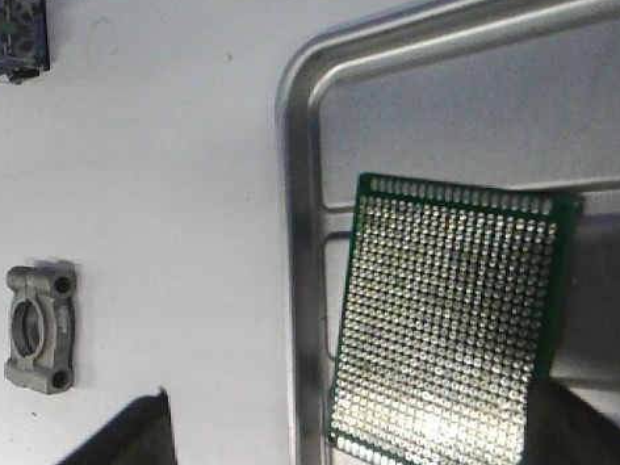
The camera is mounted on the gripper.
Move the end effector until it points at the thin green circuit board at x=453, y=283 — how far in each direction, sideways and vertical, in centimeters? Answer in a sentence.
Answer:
Pointing the fingers straight at the thin green circuit board calls for a shift of 2.7 cm to the right and 0.7 cm up.
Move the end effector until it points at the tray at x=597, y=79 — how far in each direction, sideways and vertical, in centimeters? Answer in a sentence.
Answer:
Pointing the fingers straight at the tray calls for a shift of 5.5 cm to the right and 5.8 cm up.
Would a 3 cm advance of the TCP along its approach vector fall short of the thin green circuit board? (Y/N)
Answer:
Y
